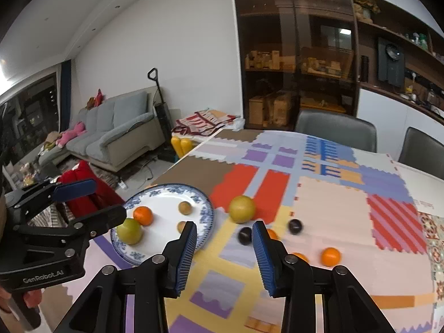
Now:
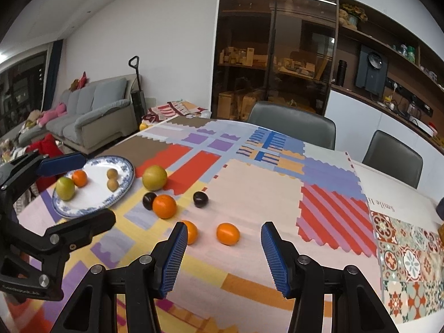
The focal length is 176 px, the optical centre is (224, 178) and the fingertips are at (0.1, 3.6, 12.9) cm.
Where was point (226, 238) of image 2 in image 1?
[330, 261]
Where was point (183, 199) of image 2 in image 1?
[276, 228]
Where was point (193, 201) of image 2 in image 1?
[288, 228]
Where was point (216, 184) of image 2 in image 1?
[300, 207]
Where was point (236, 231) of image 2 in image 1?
[338, 253]
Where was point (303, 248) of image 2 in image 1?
[380, 256]
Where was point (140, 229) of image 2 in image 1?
[244, 268]
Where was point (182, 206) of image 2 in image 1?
[278, 235]
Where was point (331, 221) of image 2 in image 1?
[394, 227]
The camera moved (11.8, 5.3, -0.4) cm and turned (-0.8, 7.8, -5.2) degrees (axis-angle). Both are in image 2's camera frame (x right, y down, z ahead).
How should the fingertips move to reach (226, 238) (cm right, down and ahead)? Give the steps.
In image 1: (330, 261)
Lens distortion: too large to triangulate
Depth by eye ≈ 23.3 cm
Right of the camera ≈ 0.3 cm
Down from the camera ≈ 8.2 cm
Offset = (right, down, depth) - fingertips = (0.3, 8.2, 23.3) - (0.1, 3.6, 12.9) = (0.2, 4.6, 10.4) cm
Between the fingers? no
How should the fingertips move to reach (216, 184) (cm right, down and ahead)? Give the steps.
In image 1: (300, 207)
Lens distortion: too large to triangulate
Depth by eye ≈ 35.7 cm
Right of the camera = (x - centre x) × depth / focal length = (216 - 224) × 35.7 / 176 = -1.6 cm
Down from the camera = (y - centre y) × depth / focal length = (184 - 178) × 35.7 / 176 = 1.2 cm
Offset = (right, down, depth) - fingertips = (-1.6, 1.2, 35.7) - (0.1, 3.6, 12.9) = (-1.7, -2.4, 22.8) cm
Between the fingers? no
